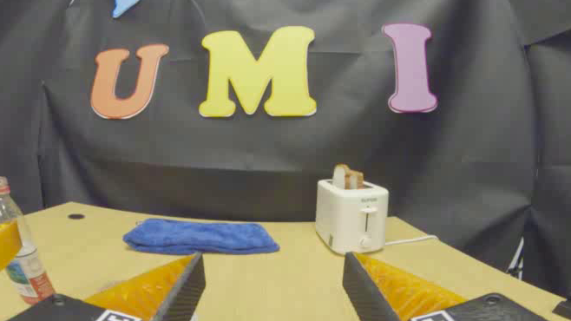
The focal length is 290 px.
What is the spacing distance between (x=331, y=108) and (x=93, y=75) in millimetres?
852

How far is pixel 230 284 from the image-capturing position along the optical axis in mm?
473

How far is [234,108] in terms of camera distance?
848 mm

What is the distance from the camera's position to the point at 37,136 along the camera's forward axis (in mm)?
747

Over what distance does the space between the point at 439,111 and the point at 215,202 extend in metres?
0.756

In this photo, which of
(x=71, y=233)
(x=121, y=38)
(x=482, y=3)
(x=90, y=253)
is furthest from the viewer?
(x=121, y=38)

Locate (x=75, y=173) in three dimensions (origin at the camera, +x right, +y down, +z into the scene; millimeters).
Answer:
(-774, 58, 849)

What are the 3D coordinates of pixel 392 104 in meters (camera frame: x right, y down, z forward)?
(0.311, -0.182, 0.773)

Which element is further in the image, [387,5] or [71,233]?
[387,5]

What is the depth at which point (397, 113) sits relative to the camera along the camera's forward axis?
2.561 ft

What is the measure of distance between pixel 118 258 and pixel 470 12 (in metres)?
1.282

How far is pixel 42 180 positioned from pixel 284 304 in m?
1.005

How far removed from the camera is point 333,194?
653 mm

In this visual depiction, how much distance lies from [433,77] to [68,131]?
123.5 cm

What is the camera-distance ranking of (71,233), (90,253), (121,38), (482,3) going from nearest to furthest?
(90,253)
(71,233)
(482,3)
(121,38)

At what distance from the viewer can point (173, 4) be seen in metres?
0.856

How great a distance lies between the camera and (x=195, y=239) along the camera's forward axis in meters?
0.635

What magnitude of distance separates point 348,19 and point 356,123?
1.258 feet

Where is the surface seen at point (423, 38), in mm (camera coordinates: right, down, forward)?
(434, -422, 740)

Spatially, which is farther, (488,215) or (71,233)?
(488,215)

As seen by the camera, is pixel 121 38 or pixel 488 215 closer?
pixel 488 215

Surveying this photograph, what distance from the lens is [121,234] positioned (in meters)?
0.647

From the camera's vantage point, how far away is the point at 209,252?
61.4 centimetres
